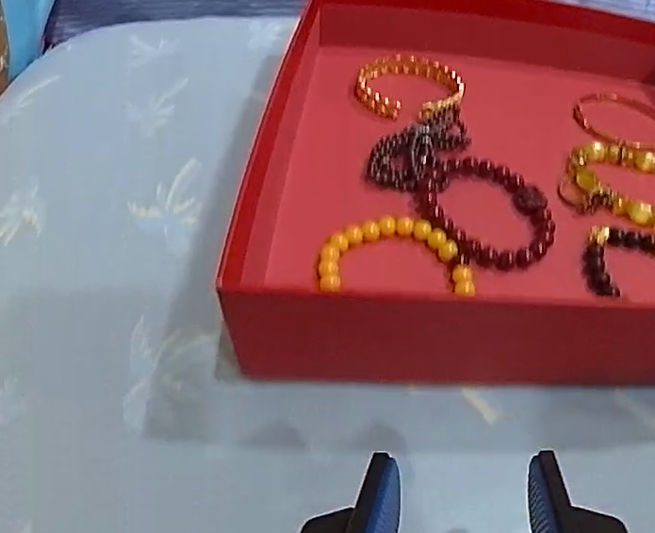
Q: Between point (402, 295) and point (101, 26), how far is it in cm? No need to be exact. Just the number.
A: 42
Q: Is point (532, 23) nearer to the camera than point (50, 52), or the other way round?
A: point (532, 23)
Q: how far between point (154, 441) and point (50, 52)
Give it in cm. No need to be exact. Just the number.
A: 33
